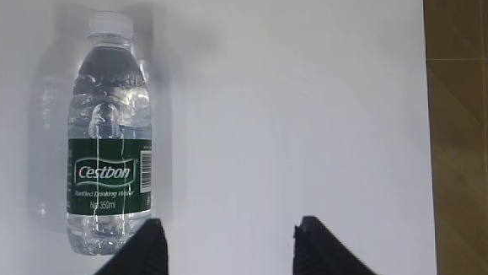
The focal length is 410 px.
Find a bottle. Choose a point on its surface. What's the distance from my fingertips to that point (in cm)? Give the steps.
Where the fingertips would meet: at (230, 229), depth ≈ 12.1 cm
Bottle: at (109, 177), depth ≈ 29.1 cm
Forward = object depth − fingertip depth = 29.1 − 12.1 = 17.0 cm
Right of the fingertips ≈ -8.6 cm
Down from the fingertips ≈ -0.1 cm
Straight-line distance = √(forward² + right² + down²) = √(17.0² + (-8.6)² + (-0.1)²) = 19.1 cm
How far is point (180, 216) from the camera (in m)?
0.358
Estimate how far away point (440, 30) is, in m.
1.177
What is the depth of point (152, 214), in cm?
35.4
